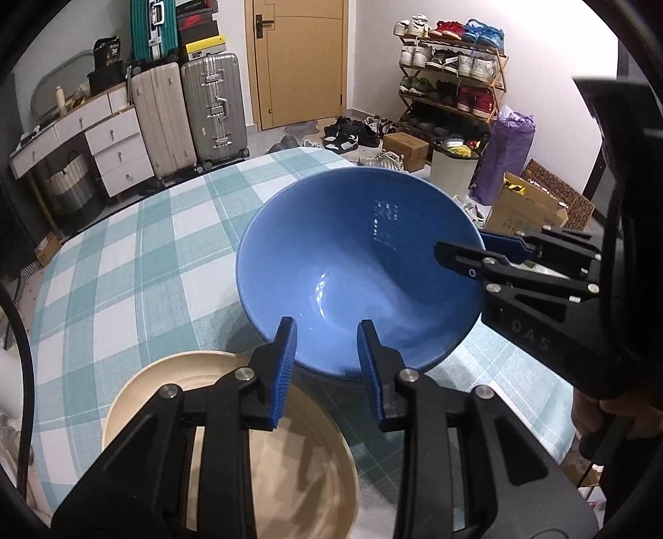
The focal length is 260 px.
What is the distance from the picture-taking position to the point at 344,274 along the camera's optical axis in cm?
23.5

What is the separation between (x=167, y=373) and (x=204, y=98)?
5.502 ft

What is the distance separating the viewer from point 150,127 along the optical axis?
1181 millimetres

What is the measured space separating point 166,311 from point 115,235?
0.917 ft

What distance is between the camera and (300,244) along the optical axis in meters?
0.220

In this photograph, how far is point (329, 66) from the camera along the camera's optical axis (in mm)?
2115

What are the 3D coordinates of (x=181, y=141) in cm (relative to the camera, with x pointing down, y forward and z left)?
(-79.0, 137.6, 95.1)

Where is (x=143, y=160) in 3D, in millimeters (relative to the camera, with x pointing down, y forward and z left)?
(-676, 1312, 1222)

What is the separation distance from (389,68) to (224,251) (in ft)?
8.213

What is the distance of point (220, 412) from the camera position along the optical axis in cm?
6.1

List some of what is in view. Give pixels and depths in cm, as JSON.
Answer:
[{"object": "beige plate", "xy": [289, 464], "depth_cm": 16.7}, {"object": "large blue bowl", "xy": [360, 270], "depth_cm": 23.7}]

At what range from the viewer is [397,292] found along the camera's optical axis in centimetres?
21.8

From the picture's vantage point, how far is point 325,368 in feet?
0.421

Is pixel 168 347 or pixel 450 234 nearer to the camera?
pixel 450 234

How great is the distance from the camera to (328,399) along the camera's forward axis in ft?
0.736

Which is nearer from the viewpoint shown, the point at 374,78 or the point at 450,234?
the point at 450,234

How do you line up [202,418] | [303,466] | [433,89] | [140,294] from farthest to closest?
[433,89] → [140,294] → [303,466] → [202,418]

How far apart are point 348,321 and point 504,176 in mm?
1368
